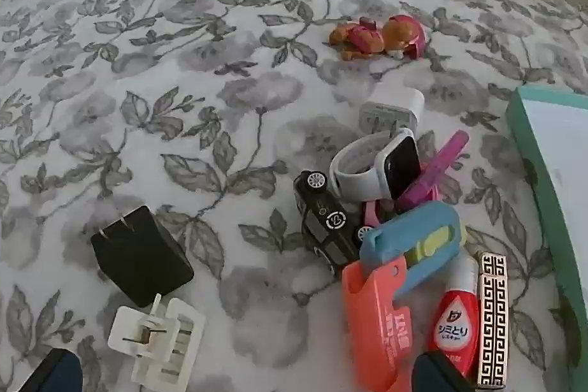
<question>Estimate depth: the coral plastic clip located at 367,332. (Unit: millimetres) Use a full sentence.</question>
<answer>In this image, the depth of the coral plastic clip located at 367,332 is roughly 176 millimetres.</answer>
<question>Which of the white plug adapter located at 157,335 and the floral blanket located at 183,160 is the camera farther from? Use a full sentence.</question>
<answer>Of the white plug adapter located at 157,335 and the floral blanket located at 183,160, the more remote from the camera is the floral blanket.</answer>
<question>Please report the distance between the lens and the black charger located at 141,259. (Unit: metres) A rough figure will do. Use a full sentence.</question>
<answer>The black charger located at 141,259 lies at roughly 0.21 metres from the camera.</answer>
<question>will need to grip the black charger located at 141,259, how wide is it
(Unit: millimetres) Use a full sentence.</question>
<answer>A grasp on the black charger located at 141,259 requires a jaw opening of about 42 millimetres.</answer>
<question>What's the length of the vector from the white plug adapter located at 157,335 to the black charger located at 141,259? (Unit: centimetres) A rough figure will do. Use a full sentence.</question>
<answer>The distance of the white plug adapter located at 157,335 from the black charger located at 141,259 is about 4 centimetres.</answer>
